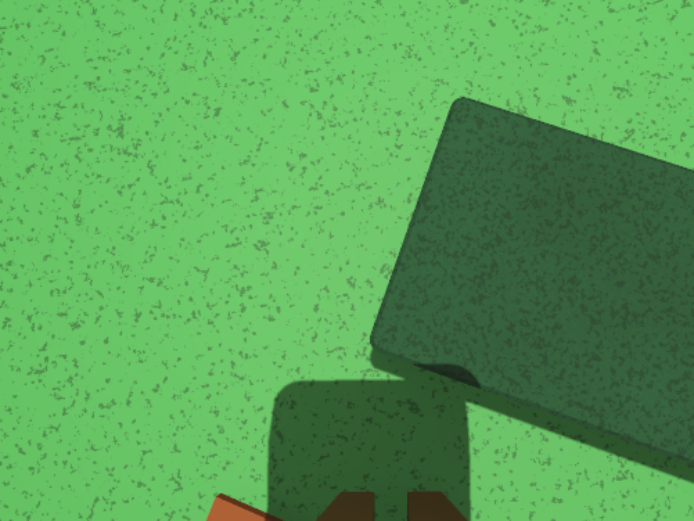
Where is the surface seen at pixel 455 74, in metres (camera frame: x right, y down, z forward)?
(0.028, -0.049, 0.185)

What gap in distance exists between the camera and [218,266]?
18.5 centimetres

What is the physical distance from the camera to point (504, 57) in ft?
0.606

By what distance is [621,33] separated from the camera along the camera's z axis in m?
0.183

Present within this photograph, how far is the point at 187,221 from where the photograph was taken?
18.7 centimetres

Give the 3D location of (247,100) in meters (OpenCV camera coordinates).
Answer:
(-0.026, -0.042, 0.189)

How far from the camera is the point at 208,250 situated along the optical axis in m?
0.185

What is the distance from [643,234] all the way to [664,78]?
5.8 cm

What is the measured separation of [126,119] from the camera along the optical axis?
0.629 feet

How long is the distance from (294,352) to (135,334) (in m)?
0.041

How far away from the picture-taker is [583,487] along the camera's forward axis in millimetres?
170

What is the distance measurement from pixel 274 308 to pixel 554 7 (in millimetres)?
108

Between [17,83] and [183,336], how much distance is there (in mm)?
83

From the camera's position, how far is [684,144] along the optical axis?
0.584ft
